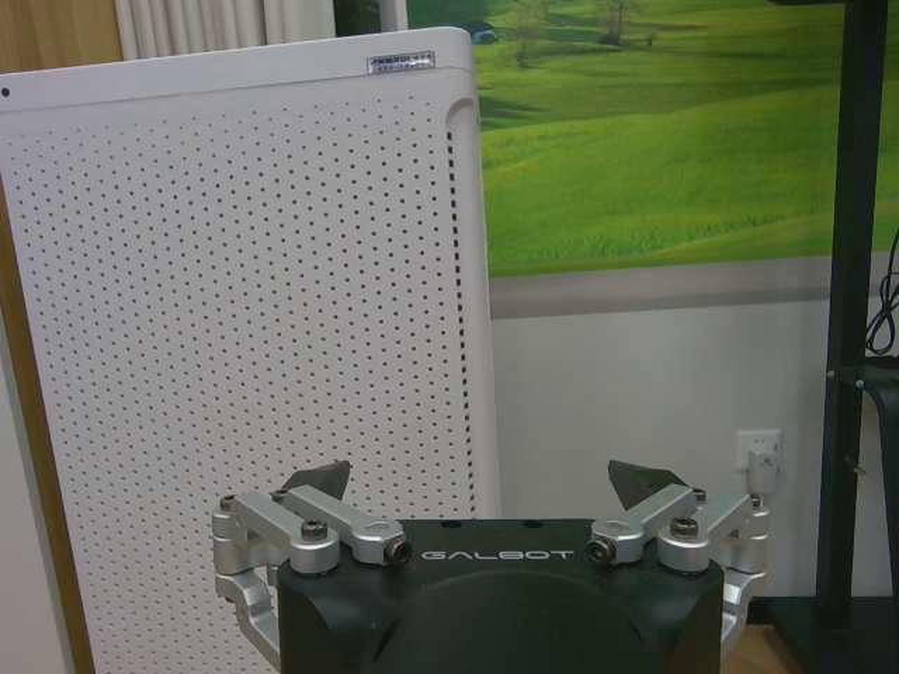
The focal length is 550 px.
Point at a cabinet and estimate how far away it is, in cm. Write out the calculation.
Pixel: (239, 350)
Edges: (41, 382), (490, 335)
Apparent span = sqrt((490 - 41)**2 + (382 - 335)**2) = 451 px
Physical span ~ 54.4 cm
Depth = focal length * physical span / apparent span = 550 * 54.4 / 451 = 66.3 cm
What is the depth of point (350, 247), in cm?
60.1
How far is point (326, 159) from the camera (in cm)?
58.6
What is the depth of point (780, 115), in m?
1.005
